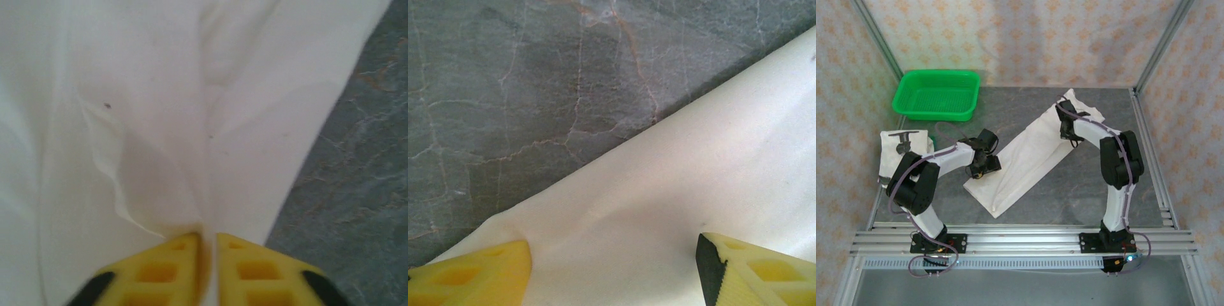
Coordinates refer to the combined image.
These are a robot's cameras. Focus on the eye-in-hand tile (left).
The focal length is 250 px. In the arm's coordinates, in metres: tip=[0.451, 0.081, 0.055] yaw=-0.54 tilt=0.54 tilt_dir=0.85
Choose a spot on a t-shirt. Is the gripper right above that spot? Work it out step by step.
T-shirt: at (159, 127)
Where the gripper would land: (204, 236)
Gap right in the image ~ -0.021 m
Gap up in the image ~ 0.048 m
Image right, in the arm's axes = (cos(yaw), sin(yaw)) = (cos(-0.54), sin(-0.54)) = (0.858, -0.514)
Image up, in the arm's axes = (-sin(yaw), cos(yaw)) = (0.514, 0.858)
Move = gap right * image right + gap up * image up = -0.021 * (0.858, -0.514) + 0.048 * (0.514, 0.858) = (0.007, 0.052) m
New position = tip + move = (0.451, 0.081) + (0.007, 0.052) = (0.458, 0.133) m
Distance to move = sqrt(0.007**2 + 0.052**2) = 0.052 m
Lined up (within 0.02 m)? 0.052 >= 0.02, so no
